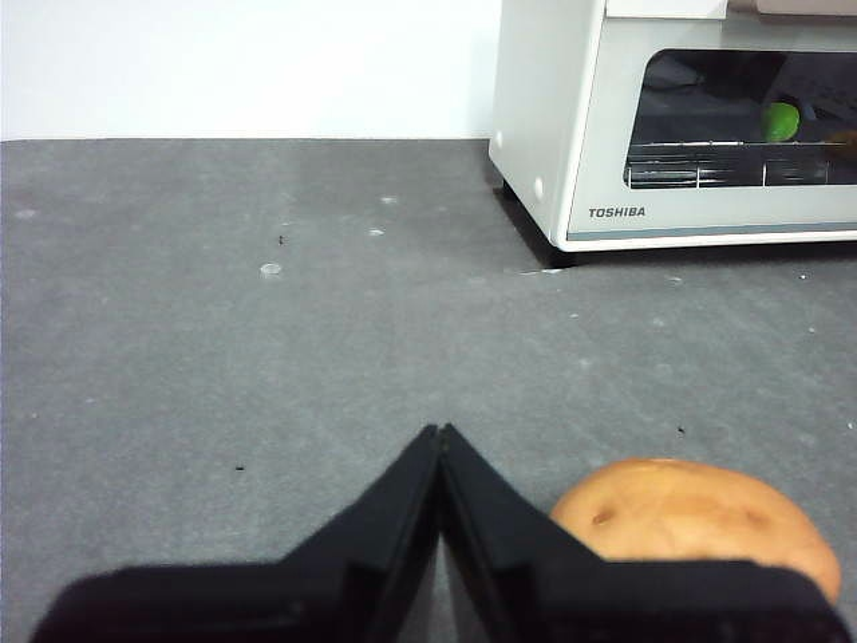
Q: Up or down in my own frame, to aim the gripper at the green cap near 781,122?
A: Up
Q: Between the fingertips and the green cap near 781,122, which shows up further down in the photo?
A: The fingertips
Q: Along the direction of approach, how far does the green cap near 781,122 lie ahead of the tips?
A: Approx. 316 mm
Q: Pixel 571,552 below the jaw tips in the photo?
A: Yes
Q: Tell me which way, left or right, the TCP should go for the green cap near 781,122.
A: Right
